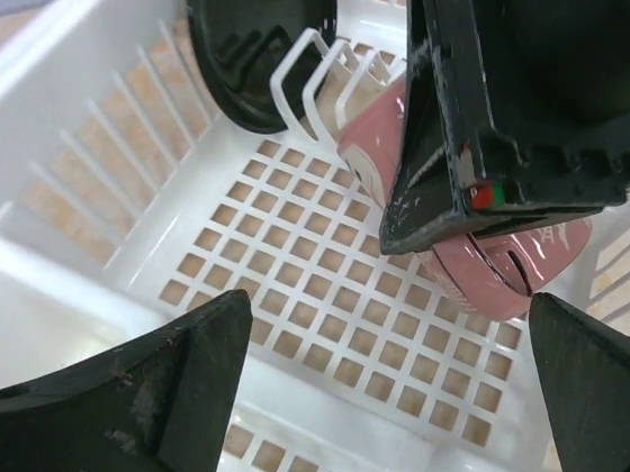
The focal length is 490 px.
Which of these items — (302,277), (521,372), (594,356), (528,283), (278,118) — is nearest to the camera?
(594,356)

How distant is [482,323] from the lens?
290 millimetres

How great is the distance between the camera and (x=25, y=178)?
0.824 feet

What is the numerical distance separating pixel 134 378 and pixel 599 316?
0.752 ft

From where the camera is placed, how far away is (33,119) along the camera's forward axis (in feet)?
0.789

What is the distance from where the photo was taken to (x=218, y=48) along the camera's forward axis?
28.5 centimetres

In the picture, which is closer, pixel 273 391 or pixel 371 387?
pixel 273 391

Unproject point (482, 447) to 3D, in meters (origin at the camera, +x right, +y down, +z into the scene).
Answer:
(0.093, 0.119, 0.259)

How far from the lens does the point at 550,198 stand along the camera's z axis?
0.423ft

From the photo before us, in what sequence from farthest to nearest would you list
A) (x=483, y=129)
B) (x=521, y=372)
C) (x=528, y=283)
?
1. (x=521, y=372)
2. (x=528, y=283)
3. (x=483, y=129)

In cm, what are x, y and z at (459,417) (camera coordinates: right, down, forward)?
(8.2, 10.4, 26.7)

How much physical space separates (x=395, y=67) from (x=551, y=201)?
11.37 inches

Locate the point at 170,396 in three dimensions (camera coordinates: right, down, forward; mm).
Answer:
(-28, 32, 101)

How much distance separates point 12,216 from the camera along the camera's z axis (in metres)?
0.245

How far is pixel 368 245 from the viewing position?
1.044ft

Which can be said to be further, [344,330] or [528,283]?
[344,330]

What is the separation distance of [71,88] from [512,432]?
29.2cm

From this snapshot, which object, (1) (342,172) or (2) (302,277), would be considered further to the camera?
(1) (342,172)

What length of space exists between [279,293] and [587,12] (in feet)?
0.780

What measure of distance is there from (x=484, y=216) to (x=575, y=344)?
0.046 metres

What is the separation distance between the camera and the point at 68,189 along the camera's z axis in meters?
0.269

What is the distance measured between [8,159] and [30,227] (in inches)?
1.34

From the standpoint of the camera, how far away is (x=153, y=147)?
319mm
